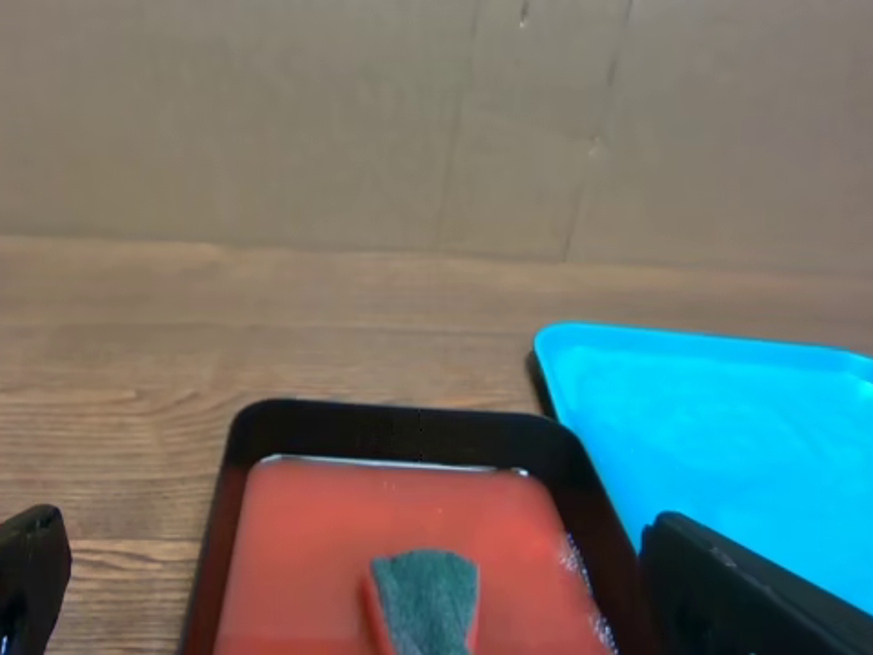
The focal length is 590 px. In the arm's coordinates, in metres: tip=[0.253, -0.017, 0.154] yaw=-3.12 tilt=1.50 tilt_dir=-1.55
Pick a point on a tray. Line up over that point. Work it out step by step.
Tray: at (764, 437)
Where the gripper would land: below the image
Offset right in the image ≈ 0.292 m
Offset up in the image ≈ 0.242 m
Image right, in the arm's axes = (cos(yaw), sin(yaw)) = (cos(-3.12), sin(-3.12)) = (-1.000, -0.022)
Image up, in the arm's axes = (-sin(yaw), cos(yaw)) = (0.022, -1.000)
Move = offset right × image right + offset up × image up = 0.292 × (-1.000, -0.022) + 0.242 × (0.022, -1.000) = (-0.287, -0.248) m
Target = tip + move = (0.253, -0.017) + (-0.287, -0.248) = (-0.034, -0.265) m
Length of the move = √((-0.287)² + (-0.248)²) = 0.379 m
Lined up to begin with (within 0.02 m)? 0.379 ≥ 0.02, so no
